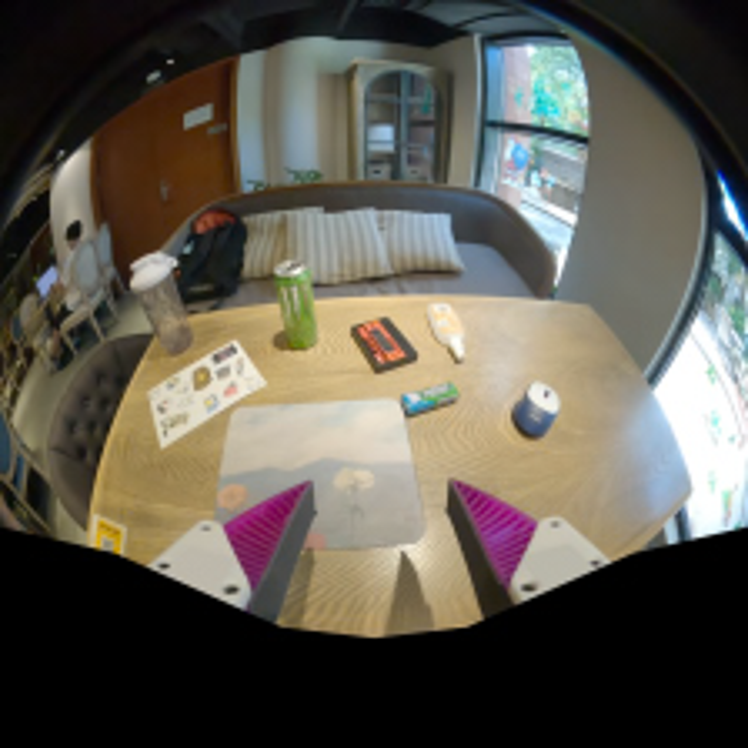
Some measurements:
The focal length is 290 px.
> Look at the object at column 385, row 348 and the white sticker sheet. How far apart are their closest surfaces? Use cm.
17.6 centimetres
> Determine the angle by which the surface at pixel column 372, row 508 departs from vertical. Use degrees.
90 deg
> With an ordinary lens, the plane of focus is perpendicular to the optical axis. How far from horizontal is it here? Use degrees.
43 deg
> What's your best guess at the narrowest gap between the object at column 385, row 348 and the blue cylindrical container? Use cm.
18.2 centimetres
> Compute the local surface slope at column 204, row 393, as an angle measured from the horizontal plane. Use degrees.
0 deg
